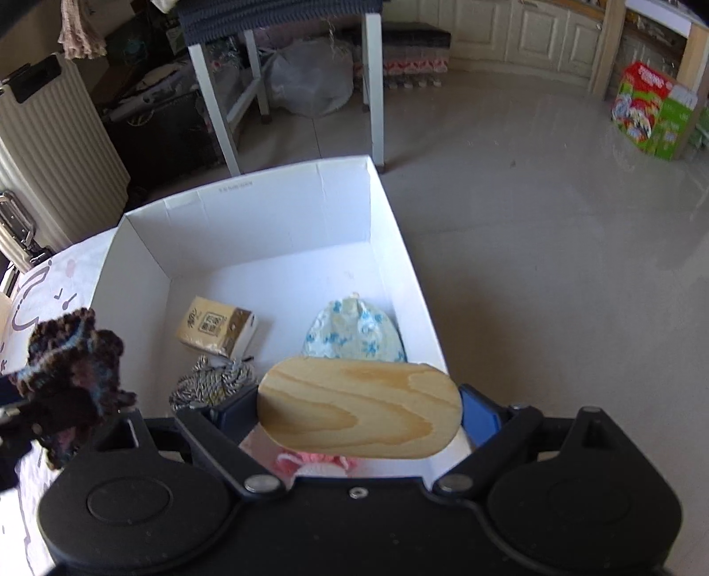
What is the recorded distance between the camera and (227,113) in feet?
2.270

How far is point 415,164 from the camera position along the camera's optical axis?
0.732m

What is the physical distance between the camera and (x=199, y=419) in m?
0.079

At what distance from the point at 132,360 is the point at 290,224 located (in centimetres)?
21.4

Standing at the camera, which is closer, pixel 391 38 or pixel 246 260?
pixel 246 260

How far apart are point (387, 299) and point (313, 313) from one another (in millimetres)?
76

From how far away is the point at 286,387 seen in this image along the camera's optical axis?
12.3 cm

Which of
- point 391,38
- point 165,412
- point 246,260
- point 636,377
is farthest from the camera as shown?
point 391,38

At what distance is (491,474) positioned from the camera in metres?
0.058

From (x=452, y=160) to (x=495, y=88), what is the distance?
0.662 meters

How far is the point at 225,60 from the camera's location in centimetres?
69.1

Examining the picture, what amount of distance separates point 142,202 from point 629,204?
4.469 ft

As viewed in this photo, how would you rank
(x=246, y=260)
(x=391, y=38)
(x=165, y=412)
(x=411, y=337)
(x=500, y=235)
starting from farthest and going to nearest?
(x=391, y=38) > (x=500, y=235) > (x=246, y=260) > (x=165, y=412) > (x=411, y=337)

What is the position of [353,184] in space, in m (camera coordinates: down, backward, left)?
(-0.120, -0.309, 0.008)

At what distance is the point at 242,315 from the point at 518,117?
108.5 cm

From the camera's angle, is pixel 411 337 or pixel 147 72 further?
pixel 147 72

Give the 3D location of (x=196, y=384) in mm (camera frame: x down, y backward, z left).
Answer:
(66, -255, 143)

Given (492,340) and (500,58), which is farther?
(500,58)

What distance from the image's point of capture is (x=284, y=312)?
33.2cm

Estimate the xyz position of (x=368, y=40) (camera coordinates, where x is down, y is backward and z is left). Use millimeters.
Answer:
(-478, -447, -12)

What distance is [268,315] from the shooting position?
0.330 m

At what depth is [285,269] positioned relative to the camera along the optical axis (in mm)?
360

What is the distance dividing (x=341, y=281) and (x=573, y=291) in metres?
0.454
